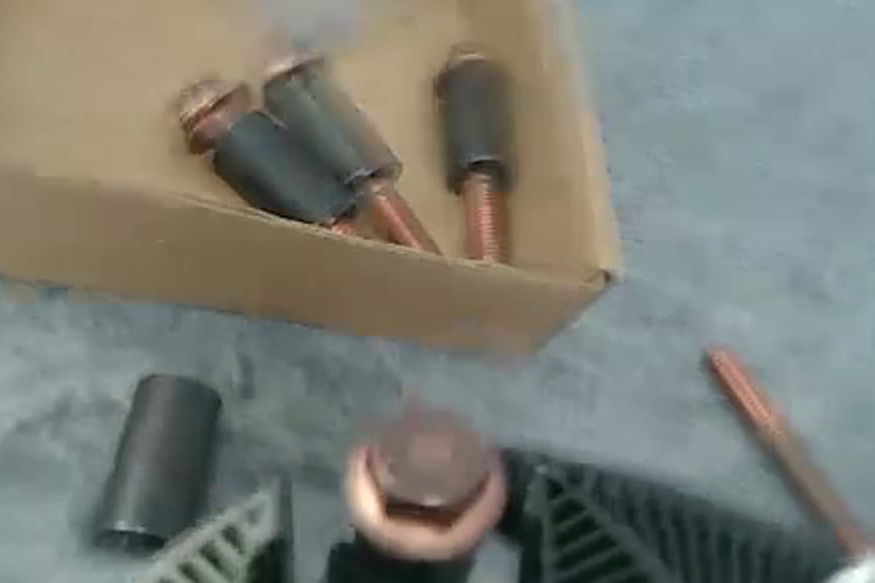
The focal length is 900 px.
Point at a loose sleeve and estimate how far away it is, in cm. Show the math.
Location: (158, 462)
Edge pixels: (134, 553), (194, 377)
Apparent size = √((194 - 134)² + (553 - 377)²) = 186 px
Physical size ≈ 3.2 cm
Depth = focal length × physical size / apparent size = 900 × 3.2 / 186 = 15.5 cm
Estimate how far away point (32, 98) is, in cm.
17.9
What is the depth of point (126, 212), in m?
0.149
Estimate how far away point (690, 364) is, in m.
0.217
